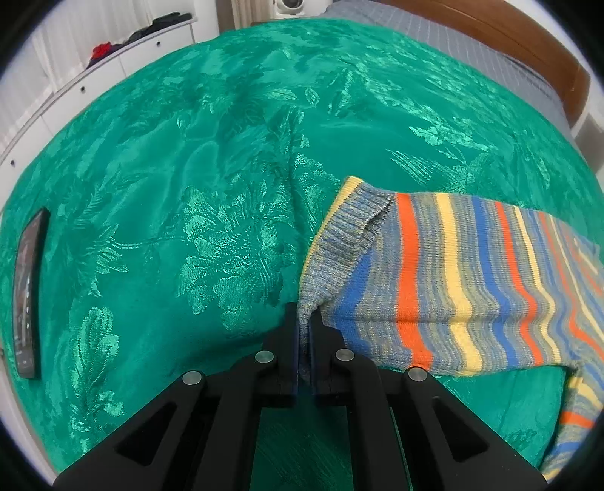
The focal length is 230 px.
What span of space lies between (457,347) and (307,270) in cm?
7.8

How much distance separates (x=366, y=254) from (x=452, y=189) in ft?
0.300

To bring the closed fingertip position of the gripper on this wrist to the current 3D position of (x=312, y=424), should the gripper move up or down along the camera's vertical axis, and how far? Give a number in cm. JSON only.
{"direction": "down", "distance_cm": 4.3}

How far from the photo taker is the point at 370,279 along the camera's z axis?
94 mm

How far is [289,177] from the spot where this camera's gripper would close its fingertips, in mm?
77

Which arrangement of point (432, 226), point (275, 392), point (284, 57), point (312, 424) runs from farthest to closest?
point (284, 57) → point (432, 226) → point (312, 424) → point (275, 392)

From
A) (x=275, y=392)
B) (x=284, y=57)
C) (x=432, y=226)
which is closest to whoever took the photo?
(x=275, y=392)

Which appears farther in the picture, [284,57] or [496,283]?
[284,57]

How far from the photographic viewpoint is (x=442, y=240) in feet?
0.326

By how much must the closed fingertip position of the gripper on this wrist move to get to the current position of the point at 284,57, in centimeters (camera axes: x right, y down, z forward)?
(-1.6, -26.3, 7.5)

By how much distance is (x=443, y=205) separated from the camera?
0.110 metres

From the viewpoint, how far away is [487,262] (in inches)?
3.66

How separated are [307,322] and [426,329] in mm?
52

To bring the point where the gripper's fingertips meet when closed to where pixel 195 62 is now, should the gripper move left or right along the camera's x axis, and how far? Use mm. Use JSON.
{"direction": "left", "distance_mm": 138}

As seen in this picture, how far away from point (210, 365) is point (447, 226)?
0.135 meters

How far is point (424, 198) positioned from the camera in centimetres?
11.3

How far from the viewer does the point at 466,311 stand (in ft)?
0.276

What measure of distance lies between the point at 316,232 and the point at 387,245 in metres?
0.036

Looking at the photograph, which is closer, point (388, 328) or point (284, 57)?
point (388, 328)

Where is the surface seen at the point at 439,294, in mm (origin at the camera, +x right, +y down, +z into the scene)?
(64, 20, 90)

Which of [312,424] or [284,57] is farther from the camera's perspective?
[284,57]

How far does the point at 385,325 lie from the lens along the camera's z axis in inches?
3.45

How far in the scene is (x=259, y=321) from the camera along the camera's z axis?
103 mm

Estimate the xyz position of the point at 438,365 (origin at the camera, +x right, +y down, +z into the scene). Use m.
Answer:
(0.060, 0.049, 0.078)

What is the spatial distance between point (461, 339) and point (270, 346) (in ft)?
0.276

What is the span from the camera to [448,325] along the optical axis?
0.085 m

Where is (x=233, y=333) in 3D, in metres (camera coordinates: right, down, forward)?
(-0.030, 0.038, 0.100)
